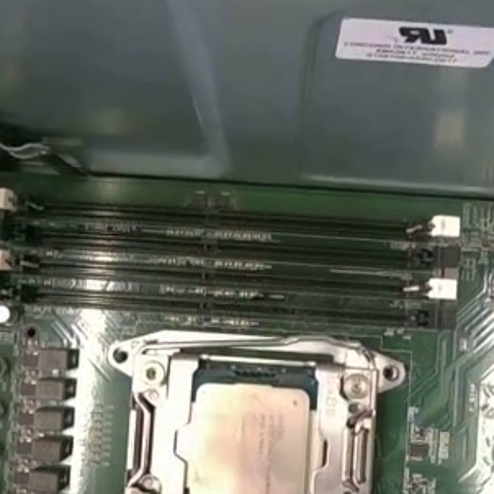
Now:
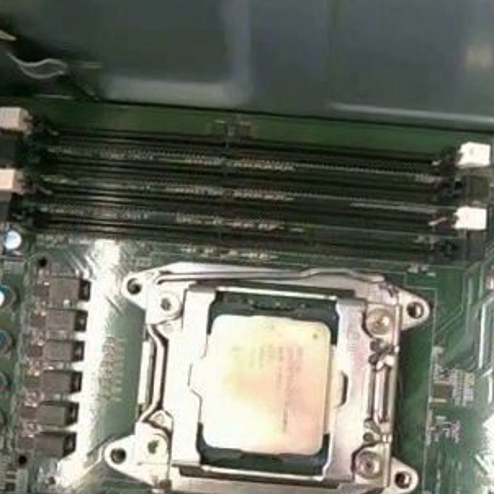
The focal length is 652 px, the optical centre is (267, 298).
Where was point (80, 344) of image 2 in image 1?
[70, 411]
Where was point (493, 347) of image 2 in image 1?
[466, 406]
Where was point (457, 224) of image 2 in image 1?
[429, 294]
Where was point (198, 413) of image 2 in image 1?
[184, 477]
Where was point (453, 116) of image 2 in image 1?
[426, 186]
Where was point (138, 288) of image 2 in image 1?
[124, 356]
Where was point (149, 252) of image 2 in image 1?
[134, 321]
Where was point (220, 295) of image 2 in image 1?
[203, 363]
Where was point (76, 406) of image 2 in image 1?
[67, 471]
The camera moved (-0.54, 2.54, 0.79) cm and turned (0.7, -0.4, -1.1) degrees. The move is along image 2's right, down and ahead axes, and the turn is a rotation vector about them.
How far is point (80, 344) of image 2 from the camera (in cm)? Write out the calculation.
Match in image 1: (70, 411)
Lens distortion: small
Without the rotation = (70, 411) rotated by (-0.7, 0.4, 1.1) degrees = (72, 415)
Disparity in y = 415 - 344 = 71 px
Pixels from centre = 415 - 298 = 117 px
Depth = (focal length · move down - pixels from centre · move ahead) / disparity = (652 · 2.54 - 117 · 0.79) / 71 = (1656.08 - 92.43) / 71 = 1563.65 / 71 = 22.0 cm
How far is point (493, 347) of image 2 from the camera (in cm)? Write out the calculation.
Match in image 1: (466, 406)
Lens distortion: small
Without the rotation = (466, 406) rotated by (-0.7, 0.4, 1.1) degrees = (469, 418)
Disparity in y = 418 - 347 = 71 px
Pixels from centre = 418 - 298 = 120 px
Depth = (focal length · move down - pixels from centre · move ahead) / disparity = (652 · 2.54 - 120 · 0.79) / 71 = (1656.08 - 94.8) / 71 = 1561.28 / 71 = 22.0 cm
